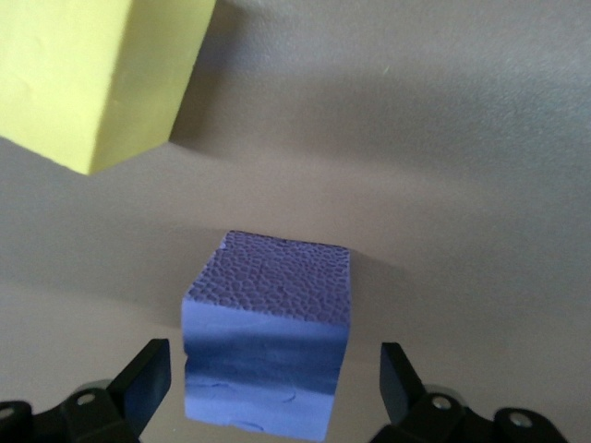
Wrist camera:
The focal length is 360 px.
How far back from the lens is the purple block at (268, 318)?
126 mm
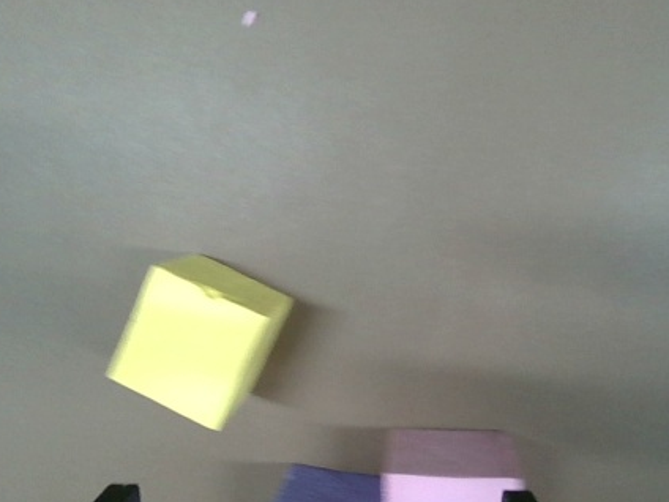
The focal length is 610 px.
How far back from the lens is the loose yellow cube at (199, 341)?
291 mm
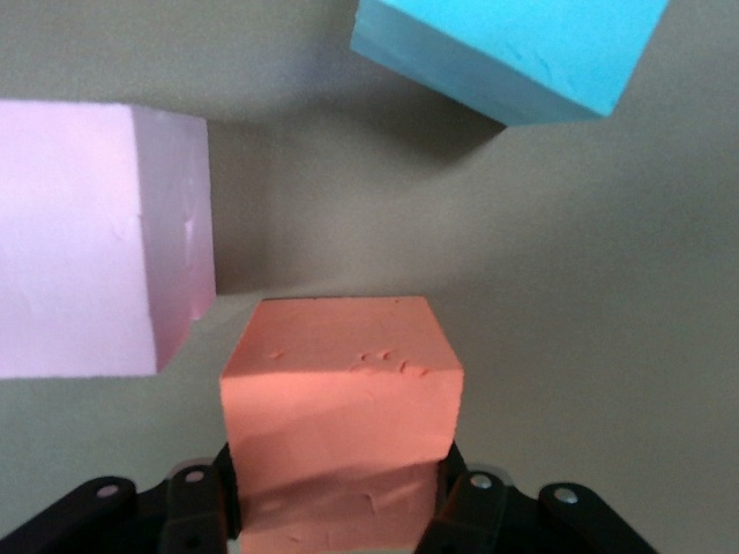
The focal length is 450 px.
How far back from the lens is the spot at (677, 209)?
170 mm
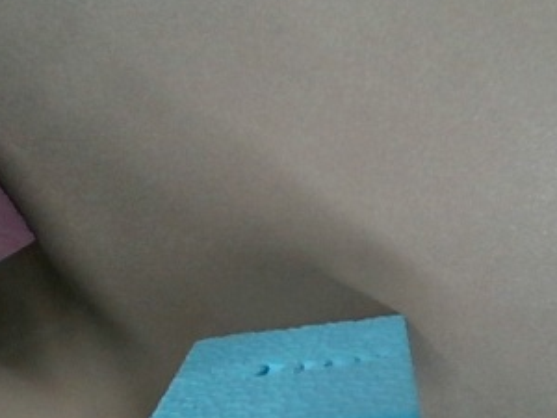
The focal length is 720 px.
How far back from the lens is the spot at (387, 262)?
195 mm
